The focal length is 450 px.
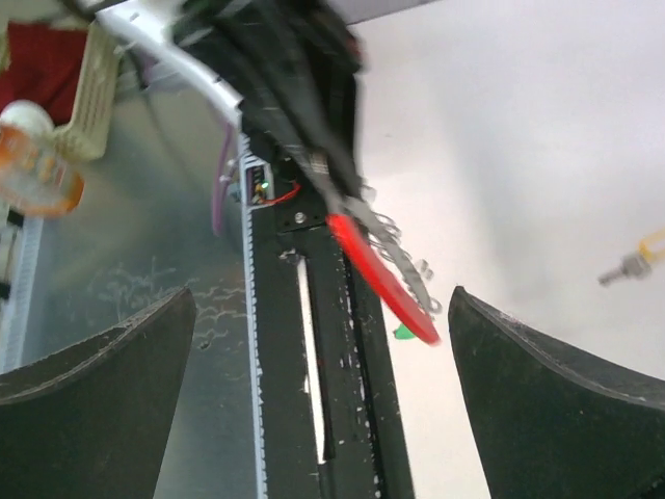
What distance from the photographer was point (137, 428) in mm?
102

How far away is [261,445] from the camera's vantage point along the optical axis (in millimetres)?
488

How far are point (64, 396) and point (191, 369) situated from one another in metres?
0.498

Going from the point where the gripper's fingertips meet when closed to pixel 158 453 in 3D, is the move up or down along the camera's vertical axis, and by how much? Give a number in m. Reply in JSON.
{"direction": "down", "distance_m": 0.037}

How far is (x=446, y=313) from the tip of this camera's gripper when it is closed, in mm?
382

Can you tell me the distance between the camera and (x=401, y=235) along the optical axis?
553 mm

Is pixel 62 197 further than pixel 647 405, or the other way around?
pixel 62 197

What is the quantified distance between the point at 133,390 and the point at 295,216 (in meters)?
0.492

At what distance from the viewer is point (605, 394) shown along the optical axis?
70mm

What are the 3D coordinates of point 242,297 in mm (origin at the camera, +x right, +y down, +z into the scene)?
(-113, 61, 562)

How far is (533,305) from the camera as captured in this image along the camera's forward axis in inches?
19.18

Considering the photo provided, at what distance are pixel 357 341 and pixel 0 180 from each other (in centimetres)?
50.9

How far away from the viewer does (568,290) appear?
19.07 inches

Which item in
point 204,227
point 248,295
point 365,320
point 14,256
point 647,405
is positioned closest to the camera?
point 647,405

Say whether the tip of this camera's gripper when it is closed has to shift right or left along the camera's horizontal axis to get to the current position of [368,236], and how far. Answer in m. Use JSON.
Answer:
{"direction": "right", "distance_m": 0.024}

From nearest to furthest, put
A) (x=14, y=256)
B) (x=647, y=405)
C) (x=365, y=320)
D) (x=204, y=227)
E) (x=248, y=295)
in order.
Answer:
(x=647, y=405) < (x=365, y=320) < (x=248, y=295) < (x=204, y=227) < (x=14, y=256)

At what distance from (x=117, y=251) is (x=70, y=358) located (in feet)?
1.977

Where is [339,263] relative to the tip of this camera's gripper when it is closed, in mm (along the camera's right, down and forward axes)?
(12, 0, 403)

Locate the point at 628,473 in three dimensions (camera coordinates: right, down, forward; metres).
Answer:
(0.042, 0.032, 0.063)

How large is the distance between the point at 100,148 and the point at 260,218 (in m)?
0.317

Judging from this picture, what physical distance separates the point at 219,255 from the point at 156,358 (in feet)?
1.612

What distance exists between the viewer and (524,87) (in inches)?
23.36

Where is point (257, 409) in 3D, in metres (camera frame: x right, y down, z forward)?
(-0.086, 0.180, 0.505)

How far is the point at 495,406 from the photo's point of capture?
0.362ft

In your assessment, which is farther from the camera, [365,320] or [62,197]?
[62,197]

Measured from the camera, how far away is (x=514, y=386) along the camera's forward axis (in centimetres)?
9.9

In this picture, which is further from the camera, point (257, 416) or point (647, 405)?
point (257, 416)
